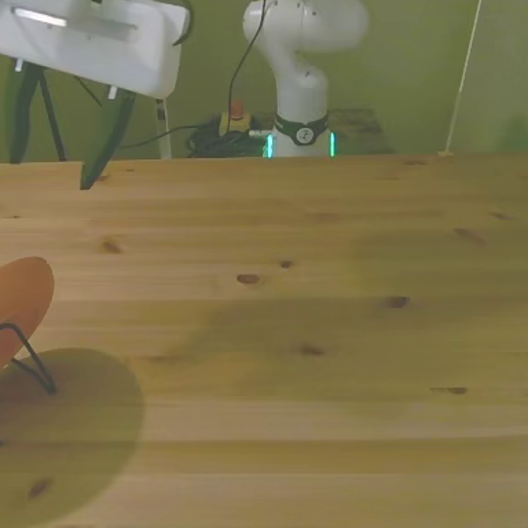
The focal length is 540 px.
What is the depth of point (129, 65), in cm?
45.5
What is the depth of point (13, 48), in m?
0.501
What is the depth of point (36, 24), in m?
0.489
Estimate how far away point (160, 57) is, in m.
0.445
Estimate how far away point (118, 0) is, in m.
0.456
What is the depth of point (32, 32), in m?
0.491
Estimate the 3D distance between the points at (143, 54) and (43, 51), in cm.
10.4
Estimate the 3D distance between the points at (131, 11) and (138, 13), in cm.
0.7
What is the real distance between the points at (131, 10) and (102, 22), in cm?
3.2
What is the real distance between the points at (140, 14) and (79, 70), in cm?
7.7
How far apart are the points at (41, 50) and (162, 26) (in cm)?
12.4
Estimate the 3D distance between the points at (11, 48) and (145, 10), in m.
0.144
